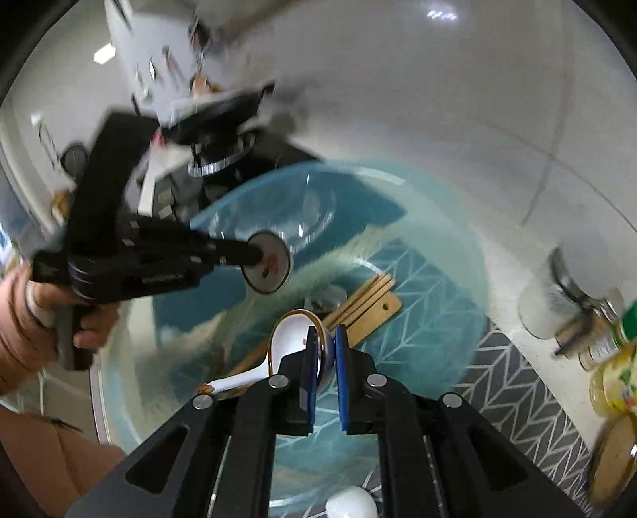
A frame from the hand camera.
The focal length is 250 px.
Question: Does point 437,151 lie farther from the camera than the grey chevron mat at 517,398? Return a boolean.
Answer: true

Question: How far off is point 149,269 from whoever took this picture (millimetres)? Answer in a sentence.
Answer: Looking through the camera, point 149,269 is about 101 millimetres away.

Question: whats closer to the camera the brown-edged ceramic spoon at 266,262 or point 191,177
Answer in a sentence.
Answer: Between point 191,177 and the brown-edged ceramic spoon at 266,262, the nearer to the camera turns out to be the brown-edged ceramic spoon at 266,262.

